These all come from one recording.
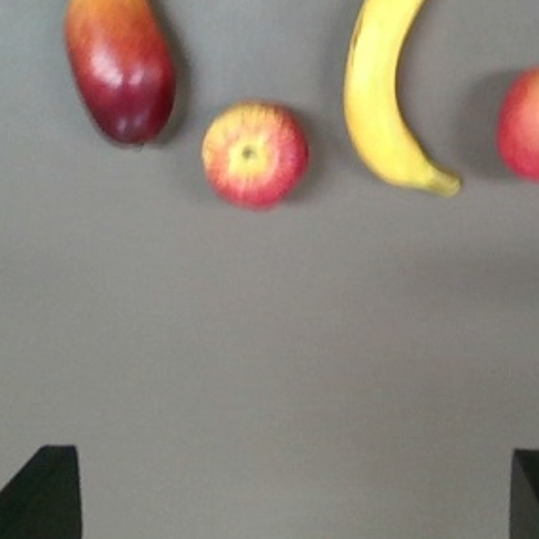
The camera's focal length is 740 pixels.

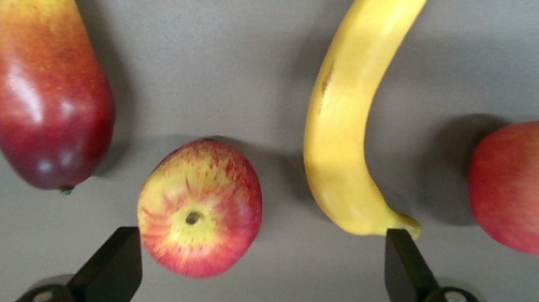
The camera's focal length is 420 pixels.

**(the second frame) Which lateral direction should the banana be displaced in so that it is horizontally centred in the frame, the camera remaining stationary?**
left

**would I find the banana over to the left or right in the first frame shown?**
right

